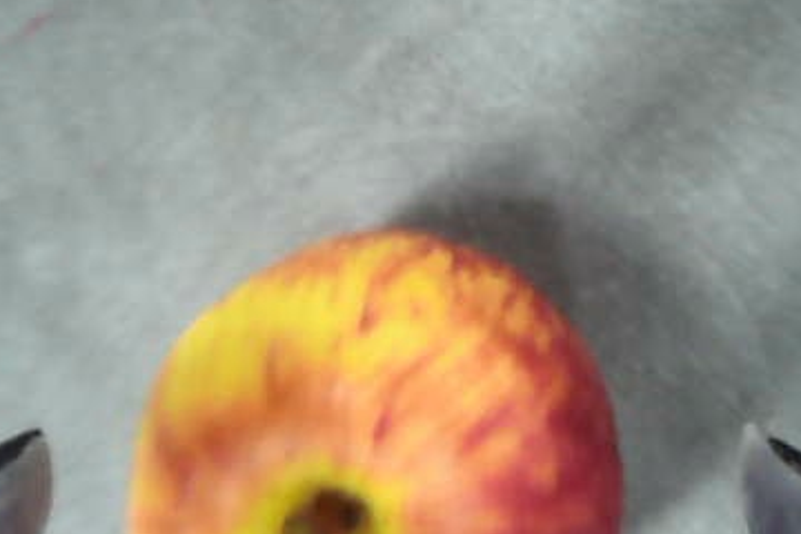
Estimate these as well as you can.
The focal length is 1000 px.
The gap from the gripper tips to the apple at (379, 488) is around 1 cm.
